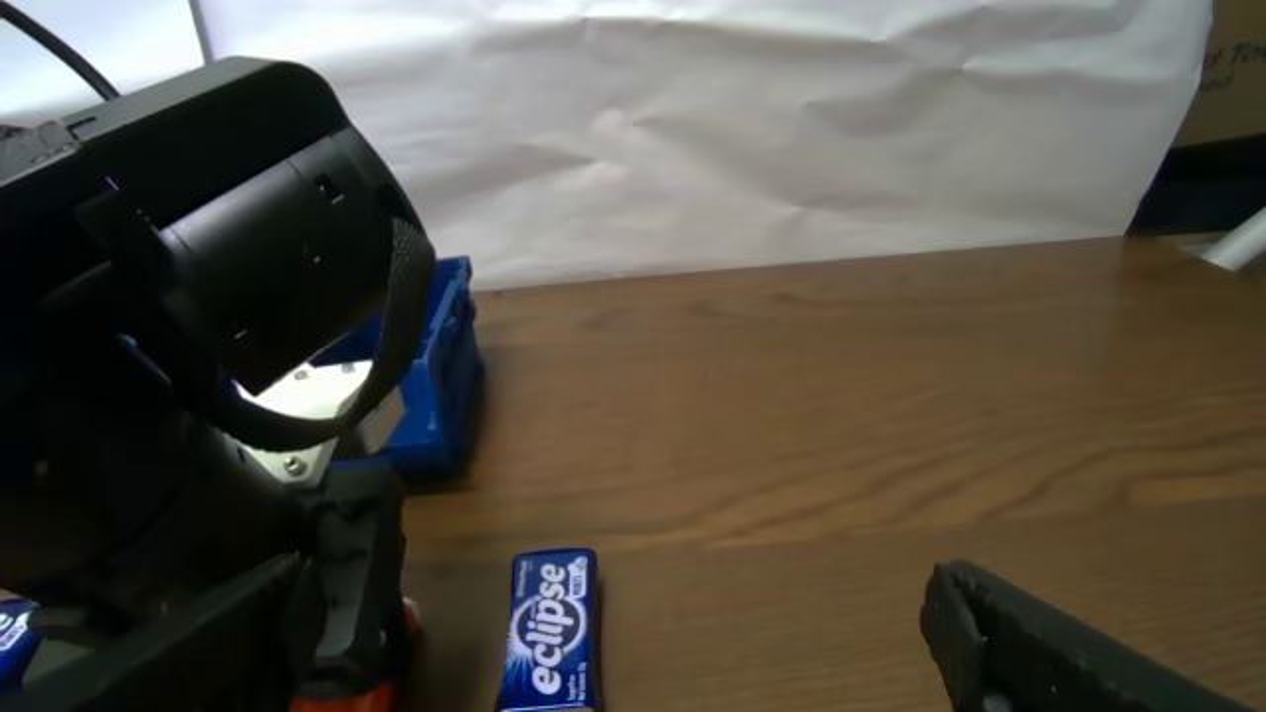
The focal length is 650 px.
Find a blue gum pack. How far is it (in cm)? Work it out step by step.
Position in the image: (550, 631)
Opposite edges: (509, 629), (598, 629)
Apparent span = 598 − 509 = 89 px
Real span ≈ 3.6 cm
Distance = focal length × real span ÷ apparent span = 650 × 3.6 ÷ 89 = 26.3 cm
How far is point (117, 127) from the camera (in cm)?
12.5
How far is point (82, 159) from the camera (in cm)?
12.2
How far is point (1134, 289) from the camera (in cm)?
52.8
